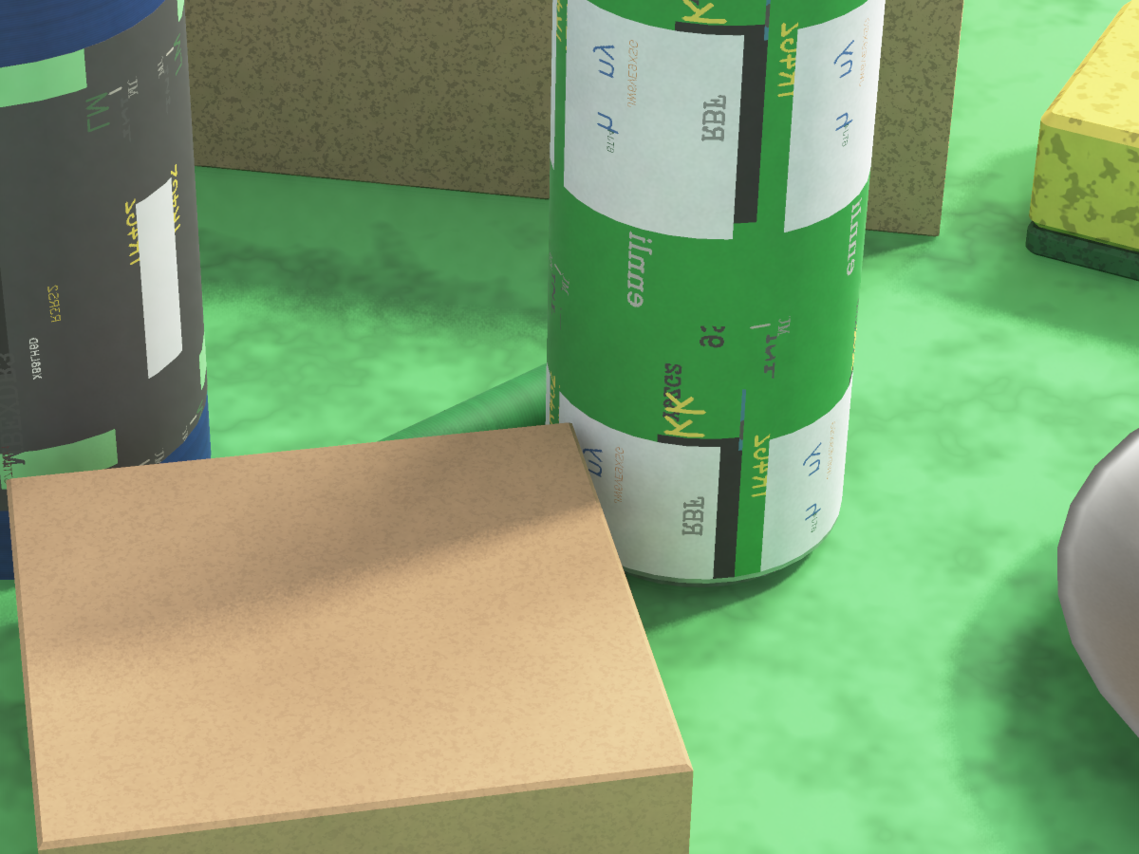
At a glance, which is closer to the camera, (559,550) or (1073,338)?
(559,550)

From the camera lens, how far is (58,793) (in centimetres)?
44.0

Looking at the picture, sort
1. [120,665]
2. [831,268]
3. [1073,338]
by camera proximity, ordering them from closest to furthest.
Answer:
[120,665], [831,268], [1073,338]

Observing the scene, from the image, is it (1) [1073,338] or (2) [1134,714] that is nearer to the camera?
(2) [1134,714]

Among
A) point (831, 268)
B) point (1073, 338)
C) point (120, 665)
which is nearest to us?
point (120, 665)

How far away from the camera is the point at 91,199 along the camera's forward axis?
49.4 centimetres

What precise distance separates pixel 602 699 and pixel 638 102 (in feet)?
0.305

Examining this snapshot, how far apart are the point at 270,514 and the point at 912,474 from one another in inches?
5.06

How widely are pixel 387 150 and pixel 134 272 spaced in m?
0.136

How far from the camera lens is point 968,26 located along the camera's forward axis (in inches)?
27.72

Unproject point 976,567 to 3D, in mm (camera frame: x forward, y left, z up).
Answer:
(538, -71, -25)

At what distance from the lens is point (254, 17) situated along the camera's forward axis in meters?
0.622

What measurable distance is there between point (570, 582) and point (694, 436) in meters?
0.040

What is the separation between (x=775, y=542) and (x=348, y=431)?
9.0 cm

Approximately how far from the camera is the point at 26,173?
0.485 meters

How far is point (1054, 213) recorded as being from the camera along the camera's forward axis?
0.615m

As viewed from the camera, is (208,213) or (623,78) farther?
(208,213)

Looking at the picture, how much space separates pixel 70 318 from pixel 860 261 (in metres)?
0.131

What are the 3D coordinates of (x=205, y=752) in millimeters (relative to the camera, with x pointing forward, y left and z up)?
(448, 53, -48)

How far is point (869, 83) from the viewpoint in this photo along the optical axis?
1.599 feet

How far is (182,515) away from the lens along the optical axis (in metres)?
0.495

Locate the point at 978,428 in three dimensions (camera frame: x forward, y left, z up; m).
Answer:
(0.572, -0.076, 0.000)

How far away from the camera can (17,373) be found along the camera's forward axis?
506 mm
